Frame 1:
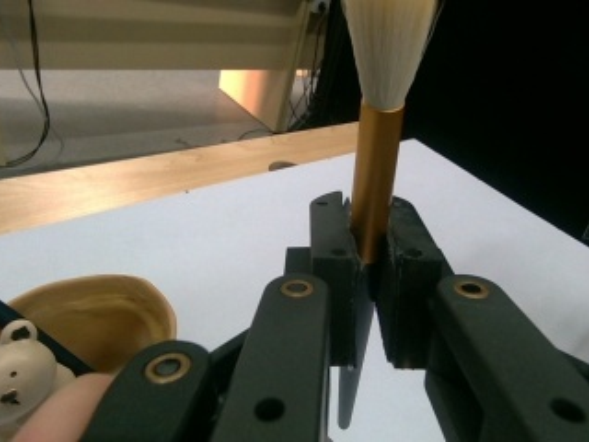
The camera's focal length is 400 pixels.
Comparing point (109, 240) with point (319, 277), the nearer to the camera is point (319, 277).
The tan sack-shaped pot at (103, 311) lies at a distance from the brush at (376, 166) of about 180 mm.
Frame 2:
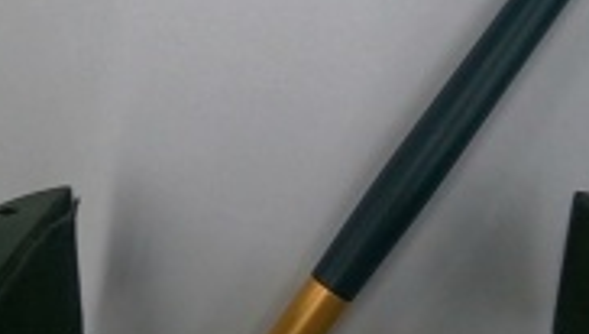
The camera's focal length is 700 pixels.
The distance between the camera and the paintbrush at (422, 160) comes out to 105 mm.
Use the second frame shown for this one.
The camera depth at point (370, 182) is 111 mm.
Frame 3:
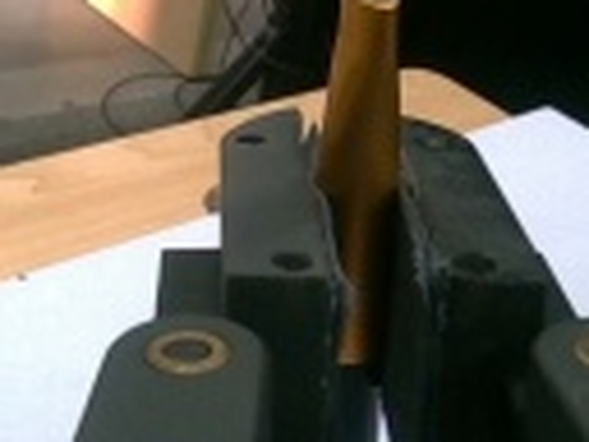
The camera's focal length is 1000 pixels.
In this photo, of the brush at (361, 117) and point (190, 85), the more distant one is point (190, 85).
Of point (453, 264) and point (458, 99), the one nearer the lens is point (453, 264).
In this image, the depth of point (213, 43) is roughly 2035 mm.
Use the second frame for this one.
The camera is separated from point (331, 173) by 111 mm.
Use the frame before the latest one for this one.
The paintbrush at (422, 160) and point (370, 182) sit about 10 mm from each other.
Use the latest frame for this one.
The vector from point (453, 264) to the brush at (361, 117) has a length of 18 mm.
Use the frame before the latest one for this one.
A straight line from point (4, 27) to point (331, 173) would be 58 mm long.
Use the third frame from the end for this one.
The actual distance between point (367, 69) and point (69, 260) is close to 294 mm.
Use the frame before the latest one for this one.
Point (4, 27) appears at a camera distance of 114 mm.
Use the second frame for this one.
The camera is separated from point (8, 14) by 113 mm.
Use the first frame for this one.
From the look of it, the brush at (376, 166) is 86 mm from the camera.
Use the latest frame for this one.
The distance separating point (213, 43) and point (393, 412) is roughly 1985 mm.
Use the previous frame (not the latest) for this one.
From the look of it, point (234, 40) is 112 mm from the camera.
